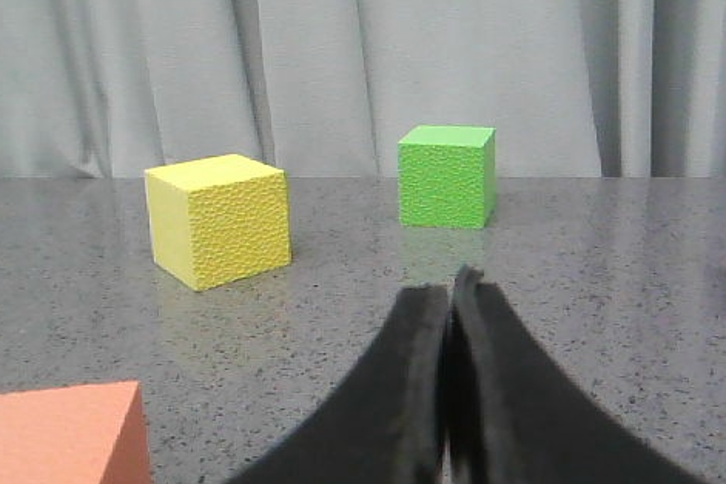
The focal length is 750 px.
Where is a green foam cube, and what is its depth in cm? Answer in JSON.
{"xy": [449, 176], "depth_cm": 51.8}
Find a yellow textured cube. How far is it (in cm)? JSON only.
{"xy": [218, 218], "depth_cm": 42.7}
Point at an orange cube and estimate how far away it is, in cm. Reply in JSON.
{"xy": [48, 461], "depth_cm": 18.1}
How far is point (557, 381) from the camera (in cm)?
8.7
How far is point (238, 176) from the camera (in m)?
0.438
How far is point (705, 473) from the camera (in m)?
0.270
